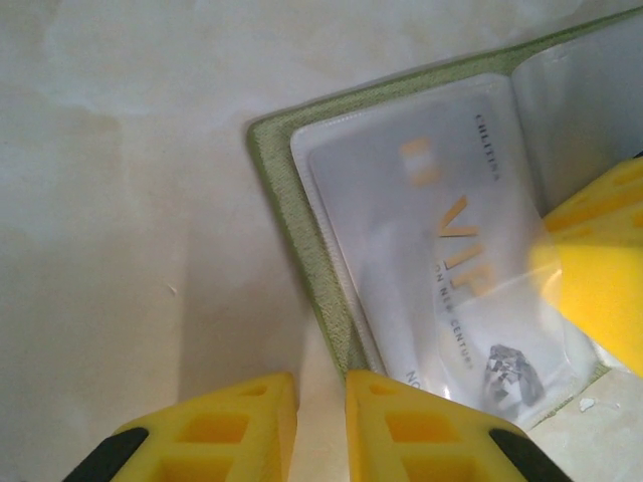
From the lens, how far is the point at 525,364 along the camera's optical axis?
0.338 ft

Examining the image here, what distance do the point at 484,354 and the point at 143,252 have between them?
8.5 centimetres

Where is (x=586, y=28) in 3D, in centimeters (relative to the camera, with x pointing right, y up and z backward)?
(8.7, 6.9, -12.5)

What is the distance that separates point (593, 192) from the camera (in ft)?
0.344

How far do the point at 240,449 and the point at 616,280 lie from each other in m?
0.078

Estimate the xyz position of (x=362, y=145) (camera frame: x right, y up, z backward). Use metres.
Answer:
(0.011, 0.023, -0.091)

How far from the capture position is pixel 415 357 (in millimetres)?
94

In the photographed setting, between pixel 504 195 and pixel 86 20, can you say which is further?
pixel 504 195

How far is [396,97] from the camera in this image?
0.099 m

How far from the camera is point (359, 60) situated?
9.9 centimetres

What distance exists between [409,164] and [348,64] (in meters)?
0.030

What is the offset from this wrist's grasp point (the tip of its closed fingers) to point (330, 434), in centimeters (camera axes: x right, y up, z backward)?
(0.3, -1.2, -0.2)

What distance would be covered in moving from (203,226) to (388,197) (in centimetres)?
4.3

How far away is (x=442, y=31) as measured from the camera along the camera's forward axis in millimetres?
107

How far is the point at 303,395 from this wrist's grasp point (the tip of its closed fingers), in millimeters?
4

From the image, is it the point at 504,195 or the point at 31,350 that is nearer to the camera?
the point at 31,350

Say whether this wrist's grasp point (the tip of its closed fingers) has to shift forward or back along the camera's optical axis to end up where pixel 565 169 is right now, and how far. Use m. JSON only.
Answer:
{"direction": "forward", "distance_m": 0.025}

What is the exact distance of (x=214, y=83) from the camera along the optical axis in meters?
0.088

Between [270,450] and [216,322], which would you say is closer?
[270,450]

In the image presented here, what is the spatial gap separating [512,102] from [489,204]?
29 millimetres

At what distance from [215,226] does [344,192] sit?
30mm

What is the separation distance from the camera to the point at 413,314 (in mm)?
94

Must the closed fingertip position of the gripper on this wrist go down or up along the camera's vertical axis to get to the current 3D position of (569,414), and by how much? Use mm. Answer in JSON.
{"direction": "down", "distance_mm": 19}

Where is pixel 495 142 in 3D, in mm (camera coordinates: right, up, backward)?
(47, 27, -102)

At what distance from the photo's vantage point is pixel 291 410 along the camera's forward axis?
8.9cm
